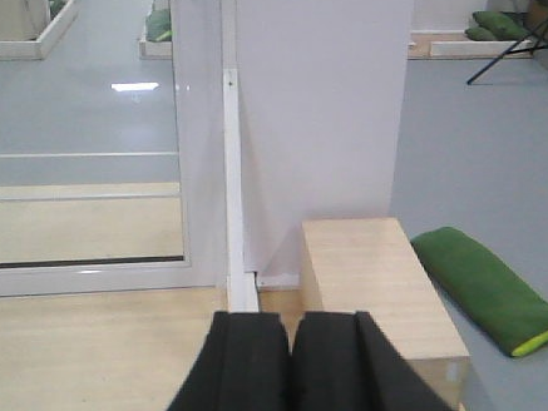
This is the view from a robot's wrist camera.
the spot at pixel (42, 267) vs the spot at pixel (153, 52) closest: The spot at pixel (153, 52).
the spot at pixel (363, 36) vs the spot at pixel (416, 246) closest: The spot at pixel (363, 36).
the spot at pixel (360, 201) distance from viewpoint: 5.0 ft.
the spot at pixel (212, 74) z distance from camera: 4.4 ft.
distance from camera to the spot at pixel (512, 296): 5.0 ft.
the spot at pixel (416, 246) to the spot at pixel (360, 201) straight line: 1.0 ft.
